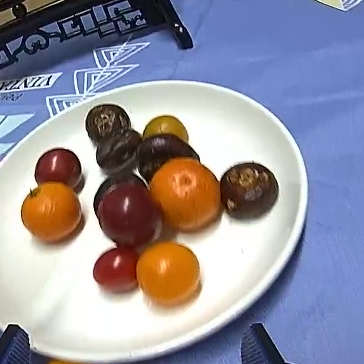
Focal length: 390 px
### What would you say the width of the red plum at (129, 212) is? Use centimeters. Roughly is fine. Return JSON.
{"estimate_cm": 4}

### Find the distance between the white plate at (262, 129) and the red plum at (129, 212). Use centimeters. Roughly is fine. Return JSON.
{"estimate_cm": 13}

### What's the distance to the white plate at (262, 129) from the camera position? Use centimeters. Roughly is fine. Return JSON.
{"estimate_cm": 28}

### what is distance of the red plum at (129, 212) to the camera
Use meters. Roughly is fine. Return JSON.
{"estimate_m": 0.23}

